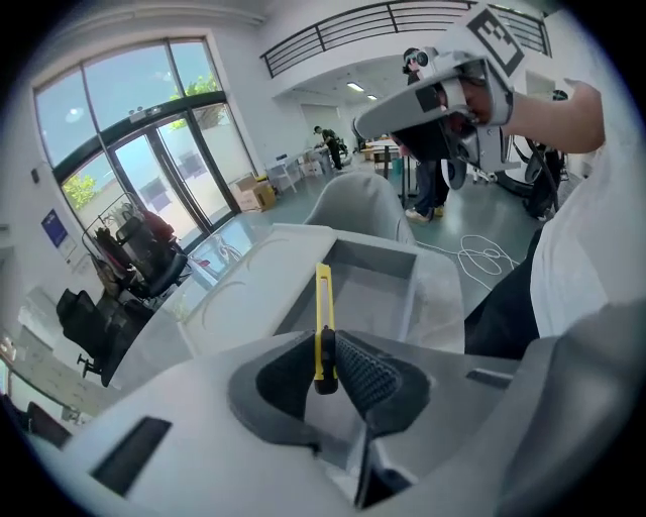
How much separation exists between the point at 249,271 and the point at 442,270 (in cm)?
30.8

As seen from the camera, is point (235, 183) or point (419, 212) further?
point (235, 183)

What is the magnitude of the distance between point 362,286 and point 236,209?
359.5cm

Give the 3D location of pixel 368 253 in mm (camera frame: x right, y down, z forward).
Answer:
(69, -6, 228)

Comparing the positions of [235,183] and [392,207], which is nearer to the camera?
[392,207]

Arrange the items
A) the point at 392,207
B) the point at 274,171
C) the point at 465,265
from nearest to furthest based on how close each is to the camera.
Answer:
the point at 392,207
the point at 465,265
the point at 274,171

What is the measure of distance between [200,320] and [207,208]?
339.2cm

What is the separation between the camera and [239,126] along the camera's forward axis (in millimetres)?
2460

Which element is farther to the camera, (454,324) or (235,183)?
(235,183)

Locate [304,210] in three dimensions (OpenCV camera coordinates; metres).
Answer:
(-0.317, -0.760, 2.364)

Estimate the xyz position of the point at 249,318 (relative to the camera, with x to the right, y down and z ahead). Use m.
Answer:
(-0.088, 0.072, 0.163)

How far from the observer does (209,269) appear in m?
0.283

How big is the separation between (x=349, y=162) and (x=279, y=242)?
4980mm

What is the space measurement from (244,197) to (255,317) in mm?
3247

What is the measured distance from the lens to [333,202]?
0.562m

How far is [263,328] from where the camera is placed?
0.502 ft

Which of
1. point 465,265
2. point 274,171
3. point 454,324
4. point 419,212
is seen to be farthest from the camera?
point 274,171

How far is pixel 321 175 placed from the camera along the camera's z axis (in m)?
3.760

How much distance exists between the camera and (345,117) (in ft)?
15.083

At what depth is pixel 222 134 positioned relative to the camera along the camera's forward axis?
7.586ft

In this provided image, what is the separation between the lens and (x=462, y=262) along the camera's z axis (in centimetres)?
91.7

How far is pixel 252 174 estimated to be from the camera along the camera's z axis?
10.254 feet

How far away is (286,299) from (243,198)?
3296mm
